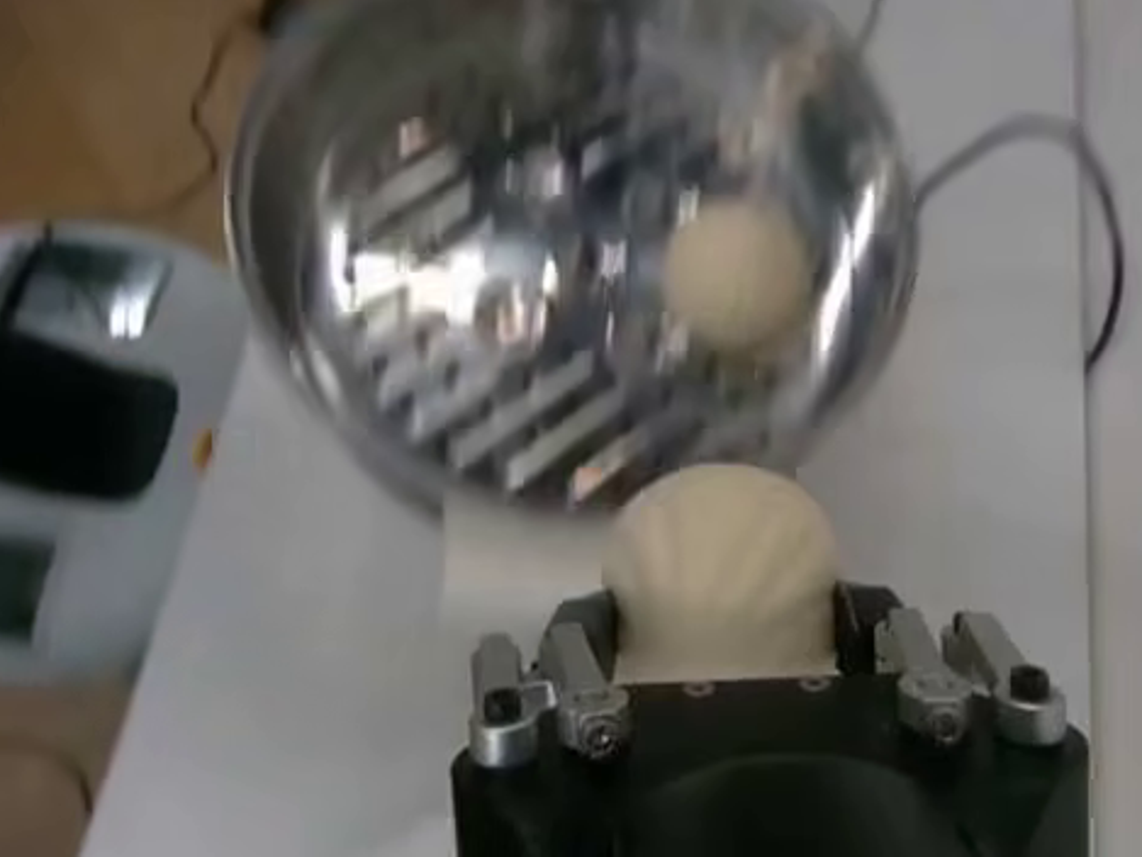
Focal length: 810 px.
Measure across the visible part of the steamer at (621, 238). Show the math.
True span ≈ 29.2 cm
Opposite edges: (230, 238), (916, 238)
Apparent span = 916 - 230 = 686 px
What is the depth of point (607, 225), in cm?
41.7
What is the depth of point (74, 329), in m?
1.08
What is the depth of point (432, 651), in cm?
49.0
